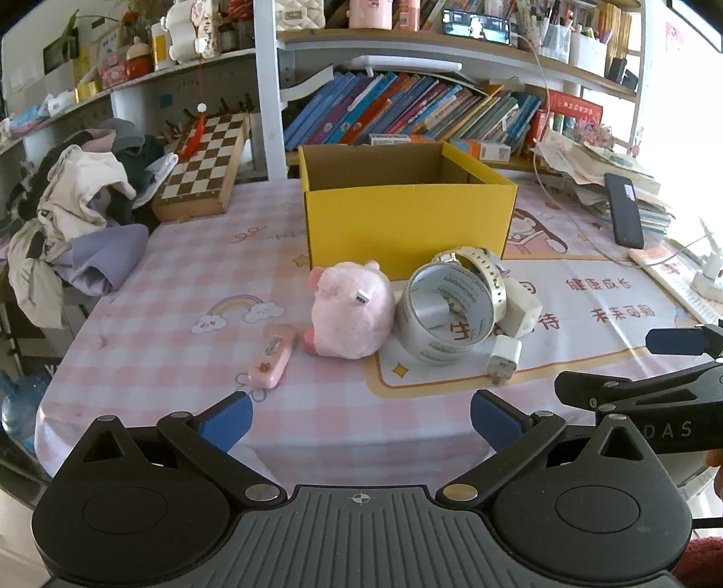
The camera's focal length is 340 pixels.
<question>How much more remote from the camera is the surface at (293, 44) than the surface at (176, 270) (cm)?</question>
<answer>~16.4 cm</answer>
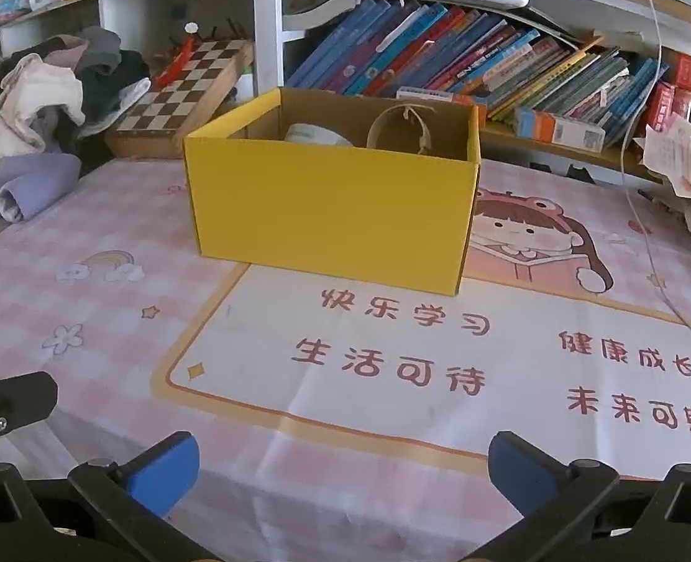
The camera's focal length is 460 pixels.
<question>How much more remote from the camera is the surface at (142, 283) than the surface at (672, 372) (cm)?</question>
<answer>~7.9 cm</answer>
